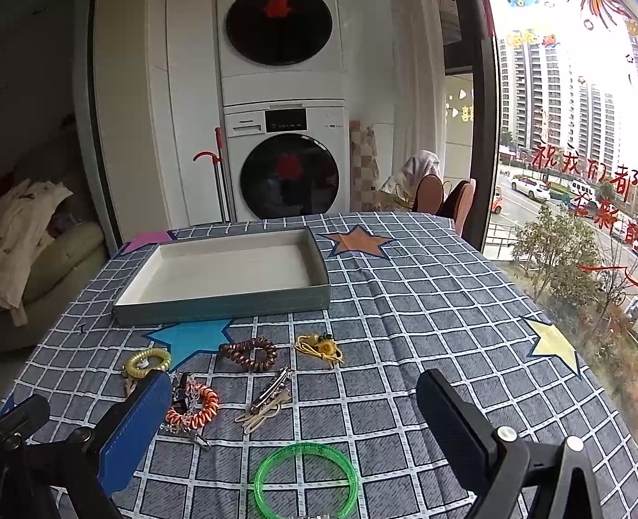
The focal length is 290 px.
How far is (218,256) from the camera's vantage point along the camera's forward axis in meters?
0.504

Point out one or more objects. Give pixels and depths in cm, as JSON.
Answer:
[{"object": "checked worktop", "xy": [418, 326], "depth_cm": 33.2}]

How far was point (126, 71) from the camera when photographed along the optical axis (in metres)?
0.800

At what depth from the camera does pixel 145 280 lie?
0.428m

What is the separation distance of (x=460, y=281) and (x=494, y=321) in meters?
0.099

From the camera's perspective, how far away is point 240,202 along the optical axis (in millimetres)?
1447

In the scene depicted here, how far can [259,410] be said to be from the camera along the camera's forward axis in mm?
226

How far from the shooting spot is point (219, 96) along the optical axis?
119.7 cm

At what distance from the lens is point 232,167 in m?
1.361

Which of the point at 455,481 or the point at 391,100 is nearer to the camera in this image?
the point at 455,481

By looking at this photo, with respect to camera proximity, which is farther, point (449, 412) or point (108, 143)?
point (108, 143)

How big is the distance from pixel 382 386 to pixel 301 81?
138.5cm

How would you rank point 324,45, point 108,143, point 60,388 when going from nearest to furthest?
point 60,388 → point 108,143 → point 324,45

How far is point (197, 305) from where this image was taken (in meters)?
0.330

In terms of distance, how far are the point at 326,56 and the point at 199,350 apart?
1.419 metres

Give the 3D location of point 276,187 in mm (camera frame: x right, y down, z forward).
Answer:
(-210, -368, 1436)

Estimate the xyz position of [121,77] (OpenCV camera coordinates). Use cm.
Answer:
(-77.0, -78.2, 80.7)

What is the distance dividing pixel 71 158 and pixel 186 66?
0.728m
